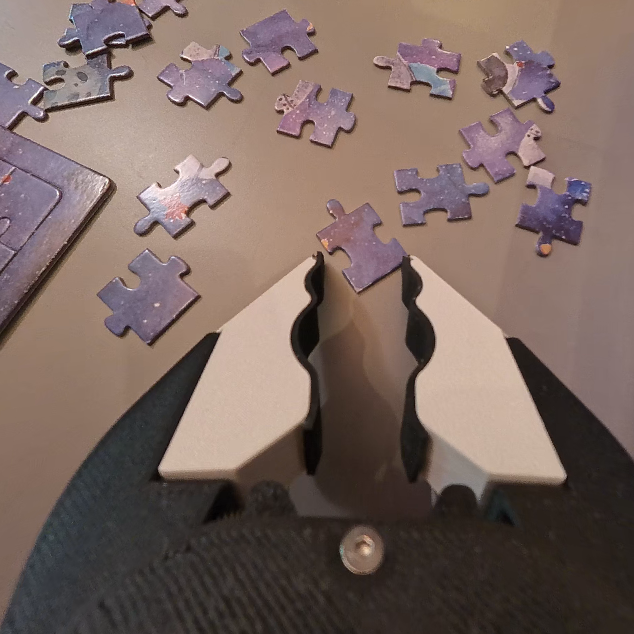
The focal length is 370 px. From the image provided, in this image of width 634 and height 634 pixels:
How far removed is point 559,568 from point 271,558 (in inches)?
1.48

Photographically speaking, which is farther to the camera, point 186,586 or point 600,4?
point 600,4

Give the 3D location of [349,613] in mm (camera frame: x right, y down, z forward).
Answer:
(4, 35, 47)

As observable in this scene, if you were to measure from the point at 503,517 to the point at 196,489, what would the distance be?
5.1 cm

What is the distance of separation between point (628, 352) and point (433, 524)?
0.14m

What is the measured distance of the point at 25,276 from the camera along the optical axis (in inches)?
6.90

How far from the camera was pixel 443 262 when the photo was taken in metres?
0.15

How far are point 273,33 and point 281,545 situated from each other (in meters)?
0.22

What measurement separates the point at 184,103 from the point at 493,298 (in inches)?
6.81

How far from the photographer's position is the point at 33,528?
0.15 meters

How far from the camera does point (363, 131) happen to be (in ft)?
0.56

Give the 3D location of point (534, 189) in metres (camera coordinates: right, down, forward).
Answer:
(0.101, -0.059, 0.154)

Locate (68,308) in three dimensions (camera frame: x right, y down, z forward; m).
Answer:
(-0.101, -0.005, 0.170)

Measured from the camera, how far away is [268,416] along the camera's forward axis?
0.08 metres

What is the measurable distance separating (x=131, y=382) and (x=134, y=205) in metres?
0.08

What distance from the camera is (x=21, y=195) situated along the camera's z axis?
7.25 inches

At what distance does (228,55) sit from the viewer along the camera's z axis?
0.613 ft

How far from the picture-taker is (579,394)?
0.14 m

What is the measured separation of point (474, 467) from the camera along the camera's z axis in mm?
63
